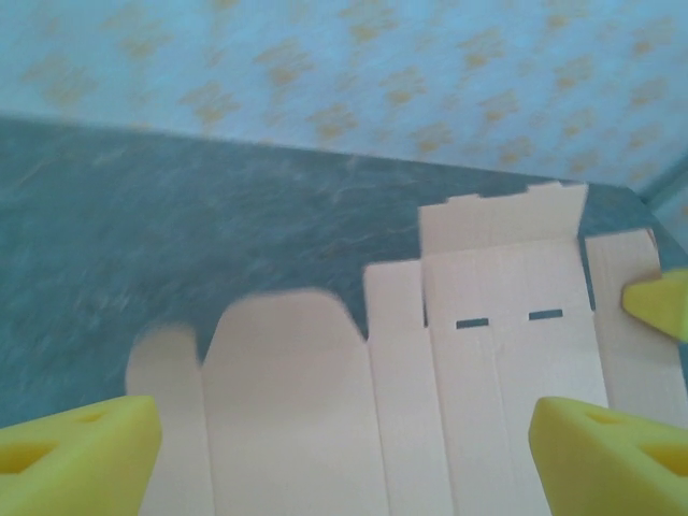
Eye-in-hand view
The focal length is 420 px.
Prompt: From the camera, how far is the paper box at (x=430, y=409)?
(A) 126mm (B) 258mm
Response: (B)

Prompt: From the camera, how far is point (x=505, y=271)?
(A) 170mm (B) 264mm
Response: (B)

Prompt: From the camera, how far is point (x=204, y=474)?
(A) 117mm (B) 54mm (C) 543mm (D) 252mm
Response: (D)

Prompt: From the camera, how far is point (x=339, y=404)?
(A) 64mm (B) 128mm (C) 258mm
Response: (C)

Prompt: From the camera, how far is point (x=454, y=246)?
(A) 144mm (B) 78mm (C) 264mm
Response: (C)

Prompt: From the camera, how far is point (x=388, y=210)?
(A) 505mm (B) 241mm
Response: (A)

